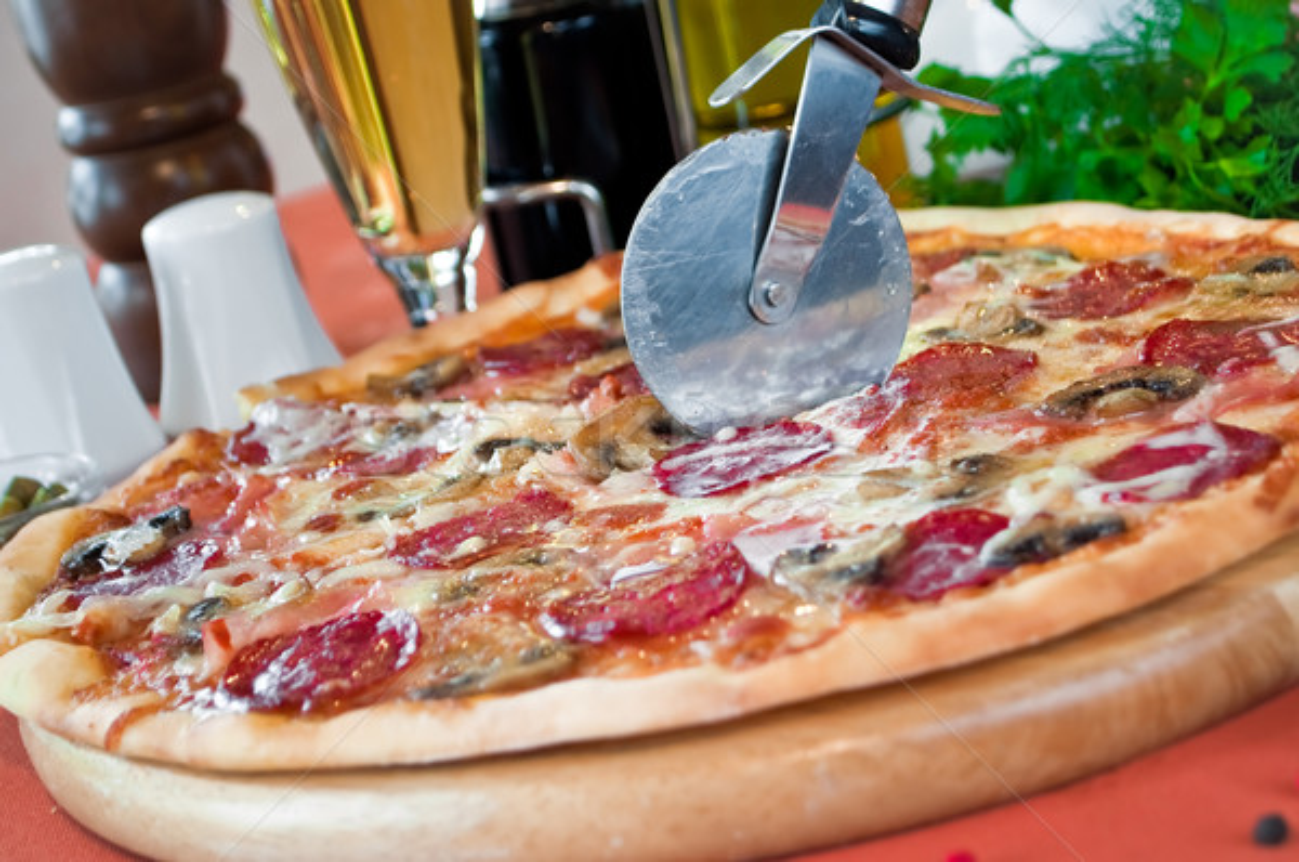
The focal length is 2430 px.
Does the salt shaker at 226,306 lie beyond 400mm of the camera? yes
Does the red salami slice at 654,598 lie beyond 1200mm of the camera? no
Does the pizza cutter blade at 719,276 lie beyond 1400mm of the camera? no
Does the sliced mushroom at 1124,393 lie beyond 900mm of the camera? no
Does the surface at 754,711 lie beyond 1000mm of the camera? no
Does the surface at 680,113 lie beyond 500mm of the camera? yes
